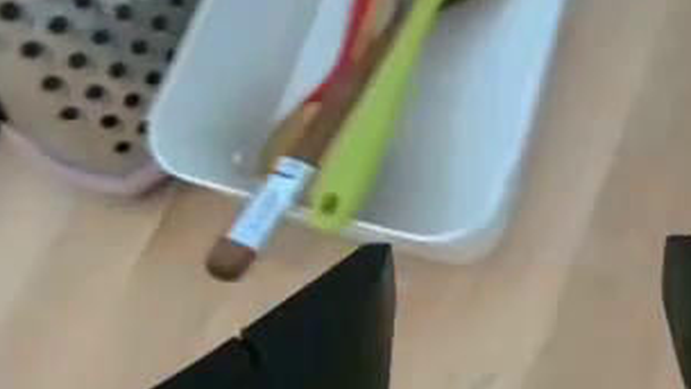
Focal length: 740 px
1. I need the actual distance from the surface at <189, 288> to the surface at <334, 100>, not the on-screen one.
0.129 m.
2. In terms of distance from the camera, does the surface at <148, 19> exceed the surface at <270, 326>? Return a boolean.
True
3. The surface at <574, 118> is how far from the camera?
0.322 m.
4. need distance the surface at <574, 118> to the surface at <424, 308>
0.108 m.
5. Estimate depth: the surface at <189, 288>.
0.354 m.
